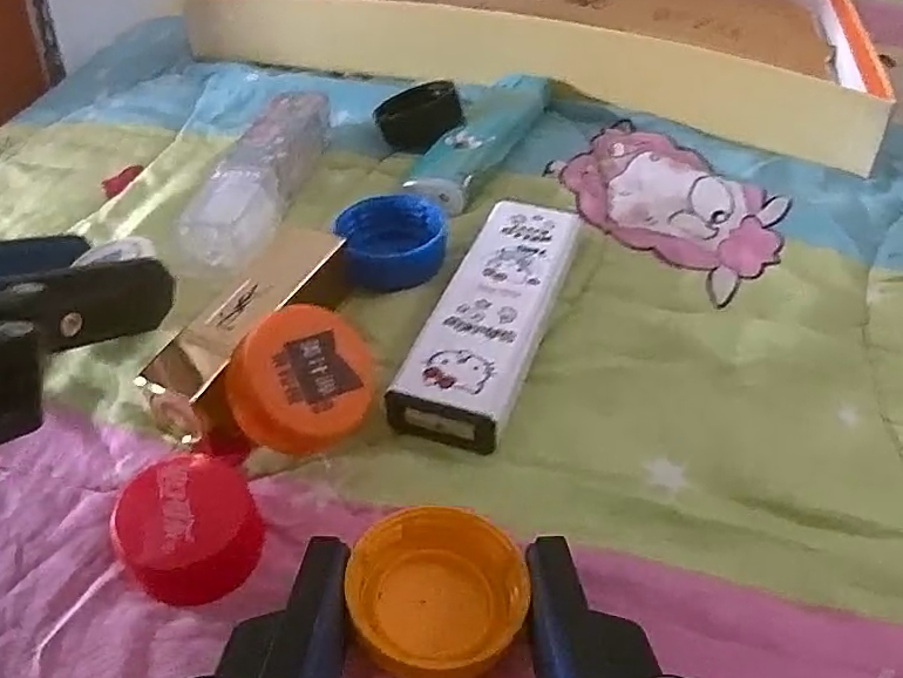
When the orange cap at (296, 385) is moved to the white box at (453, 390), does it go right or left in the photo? Right
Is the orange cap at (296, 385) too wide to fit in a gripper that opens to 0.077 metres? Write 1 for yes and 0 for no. 0
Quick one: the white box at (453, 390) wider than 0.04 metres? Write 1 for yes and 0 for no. 0
